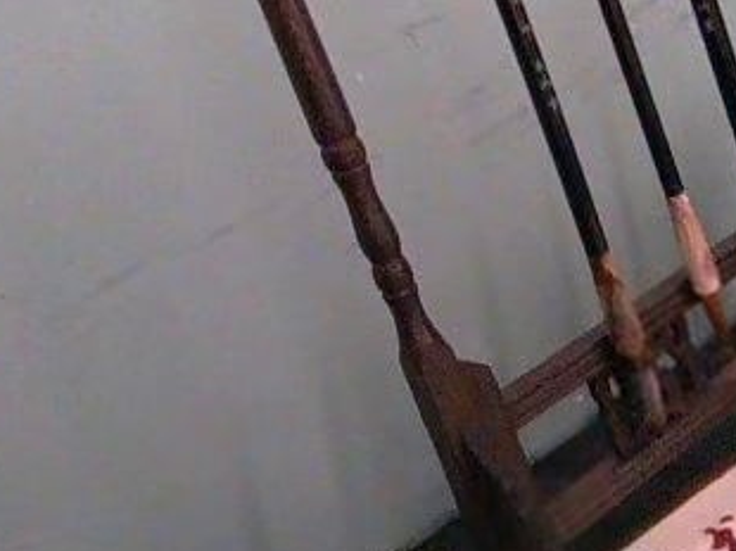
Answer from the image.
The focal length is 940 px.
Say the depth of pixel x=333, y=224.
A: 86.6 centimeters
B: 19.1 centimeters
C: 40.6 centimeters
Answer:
C: 40.6 centimeters
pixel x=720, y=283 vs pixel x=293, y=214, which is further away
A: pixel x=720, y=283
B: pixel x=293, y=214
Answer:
B: pixel x=293, y=214
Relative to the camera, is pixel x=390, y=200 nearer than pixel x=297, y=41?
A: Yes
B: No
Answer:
B: No
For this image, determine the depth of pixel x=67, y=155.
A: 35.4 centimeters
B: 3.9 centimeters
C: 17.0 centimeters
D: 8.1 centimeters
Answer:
A: 35.4 centimeters
